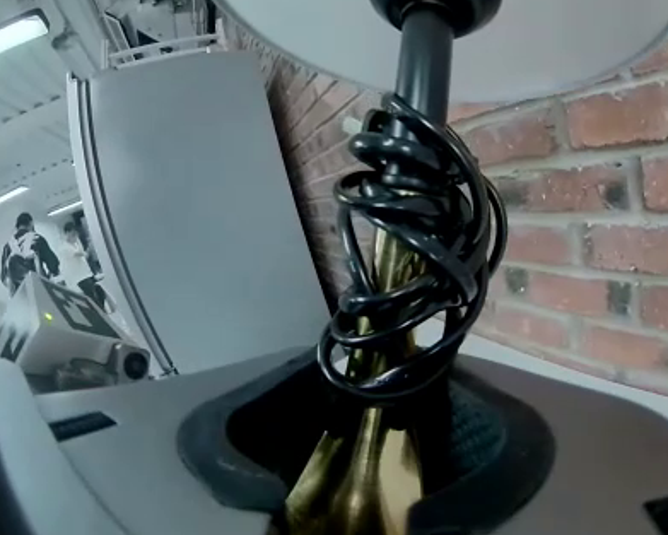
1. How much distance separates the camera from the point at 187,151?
0.598m
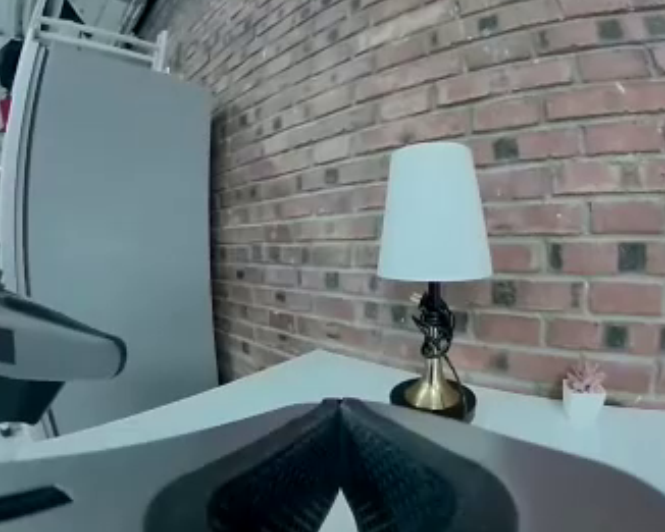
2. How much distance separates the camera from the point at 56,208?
0.573m
